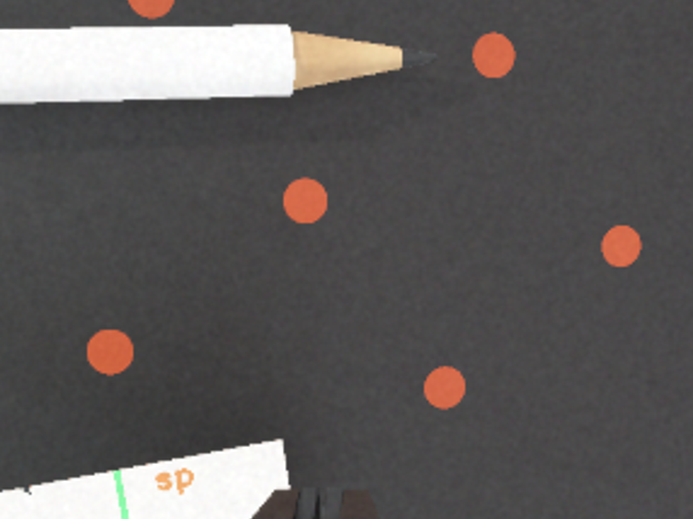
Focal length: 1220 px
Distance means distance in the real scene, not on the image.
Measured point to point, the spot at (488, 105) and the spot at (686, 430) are 5.4 centimeters apart.
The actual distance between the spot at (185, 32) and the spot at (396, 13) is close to 2.8 centimeters.
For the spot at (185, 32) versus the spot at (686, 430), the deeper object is the spot at (686, 430).
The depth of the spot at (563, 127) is 16.2 centimeters.
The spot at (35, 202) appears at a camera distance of 15.0 centimeters.
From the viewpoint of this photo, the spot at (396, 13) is 15.7 centimeters away.
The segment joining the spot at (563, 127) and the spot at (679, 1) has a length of 2.3 centimeters.
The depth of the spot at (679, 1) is 16.4 centimeters.
